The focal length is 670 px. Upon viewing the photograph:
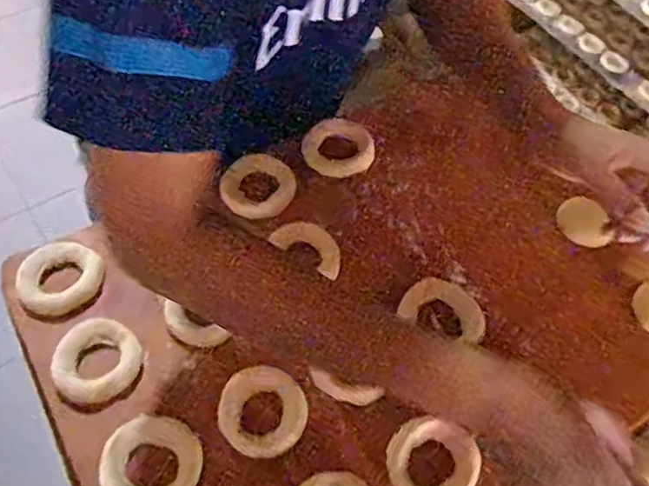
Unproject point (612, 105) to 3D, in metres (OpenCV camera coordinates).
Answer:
(0.810, -0.387, 1.907)

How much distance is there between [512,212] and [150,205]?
37.6cm

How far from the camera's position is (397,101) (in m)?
0.748

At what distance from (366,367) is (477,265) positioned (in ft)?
0.562

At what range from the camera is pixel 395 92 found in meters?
0.747

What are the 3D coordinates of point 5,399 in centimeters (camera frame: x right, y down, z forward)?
(-79.2, 38.8, 166.2)

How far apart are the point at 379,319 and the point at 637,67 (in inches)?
54.47

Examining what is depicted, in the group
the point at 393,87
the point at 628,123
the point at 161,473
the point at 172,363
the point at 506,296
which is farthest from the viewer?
the point at 628,123

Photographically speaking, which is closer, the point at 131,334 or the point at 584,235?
the point at 131,334

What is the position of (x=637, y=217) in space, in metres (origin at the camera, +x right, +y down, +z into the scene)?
(0.255, -0.021, 0.554)

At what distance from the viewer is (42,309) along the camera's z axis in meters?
0.634

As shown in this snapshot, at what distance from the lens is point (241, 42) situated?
535mm

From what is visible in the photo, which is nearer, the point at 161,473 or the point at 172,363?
the point at 161,473

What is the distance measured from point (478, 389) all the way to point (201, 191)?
321mm

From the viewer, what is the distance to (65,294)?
0.633 meters

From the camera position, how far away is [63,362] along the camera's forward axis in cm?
58.4

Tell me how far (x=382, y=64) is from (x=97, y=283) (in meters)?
0.382

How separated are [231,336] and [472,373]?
0.725ft

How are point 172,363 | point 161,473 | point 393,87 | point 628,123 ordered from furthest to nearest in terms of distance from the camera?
point 628,123
point 393,87
point 172,363
point 161,473

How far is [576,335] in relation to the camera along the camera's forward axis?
2.114 ft

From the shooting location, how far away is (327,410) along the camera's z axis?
585 millimetres

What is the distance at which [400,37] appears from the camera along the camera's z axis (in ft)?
2.442

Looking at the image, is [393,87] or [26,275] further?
[393,87]
